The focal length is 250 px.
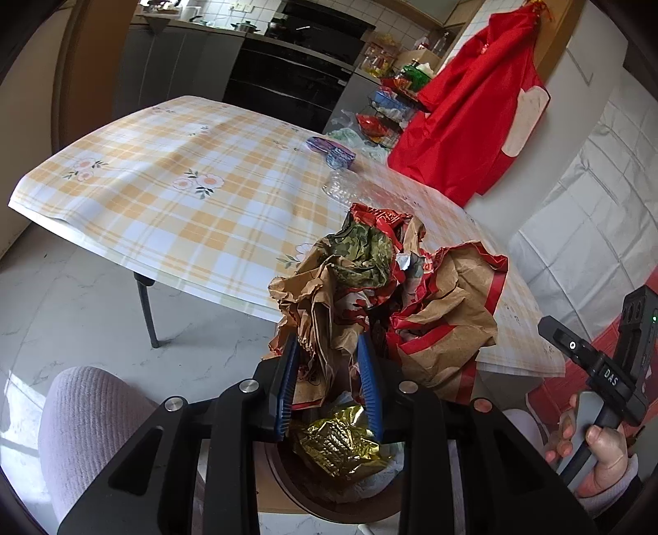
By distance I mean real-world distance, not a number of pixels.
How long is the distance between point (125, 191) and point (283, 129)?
0.44 meters

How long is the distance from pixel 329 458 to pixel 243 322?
527 millimetres

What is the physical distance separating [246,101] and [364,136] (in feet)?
3.56

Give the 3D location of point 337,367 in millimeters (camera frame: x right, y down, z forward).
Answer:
(5, 45, 116)

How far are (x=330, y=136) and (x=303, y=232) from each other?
122.4 cm

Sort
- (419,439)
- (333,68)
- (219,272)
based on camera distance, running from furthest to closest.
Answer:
(333,68) → (219,272) → (419,439)

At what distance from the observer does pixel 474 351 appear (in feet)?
0.36

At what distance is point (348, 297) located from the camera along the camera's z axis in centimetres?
12.6

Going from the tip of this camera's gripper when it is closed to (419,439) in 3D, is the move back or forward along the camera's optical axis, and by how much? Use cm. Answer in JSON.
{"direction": "back", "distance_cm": 7.7}

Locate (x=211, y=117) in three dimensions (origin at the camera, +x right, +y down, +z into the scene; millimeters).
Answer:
(-261, -352, 447)

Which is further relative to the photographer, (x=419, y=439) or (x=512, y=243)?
(x=512, y=243)

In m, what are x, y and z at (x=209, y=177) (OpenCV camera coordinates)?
(-0.160, -0.130, 0.298)

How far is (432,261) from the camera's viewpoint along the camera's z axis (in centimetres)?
12.5

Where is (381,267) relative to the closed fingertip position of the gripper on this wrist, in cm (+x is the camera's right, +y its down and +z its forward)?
(2.9, -3.8, 0.3)

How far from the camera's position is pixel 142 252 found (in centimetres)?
18.7

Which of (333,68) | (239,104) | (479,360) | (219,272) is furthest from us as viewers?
(239,104)

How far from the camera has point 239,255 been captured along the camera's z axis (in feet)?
0.78

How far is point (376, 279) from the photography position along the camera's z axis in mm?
130

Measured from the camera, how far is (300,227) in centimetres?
30.7

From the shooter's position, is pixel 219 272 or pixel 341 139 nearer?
pixel 219 272

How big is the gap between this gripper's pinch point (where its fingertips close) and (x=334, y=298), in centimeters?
2.3

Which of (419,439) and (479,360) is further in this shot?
(479,360)

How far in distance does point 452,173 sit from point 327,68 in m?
1.50

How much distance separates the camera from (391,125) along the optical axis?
1310 mm

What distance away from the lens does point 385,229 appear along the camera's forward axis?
14.7 cm

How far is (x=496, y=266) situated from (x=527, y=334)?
1.620 ft

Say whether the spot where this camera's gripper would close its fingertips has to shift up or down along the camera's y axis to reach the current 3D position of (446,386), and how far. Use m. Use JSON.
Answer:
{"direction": "down", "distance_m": 0.026}
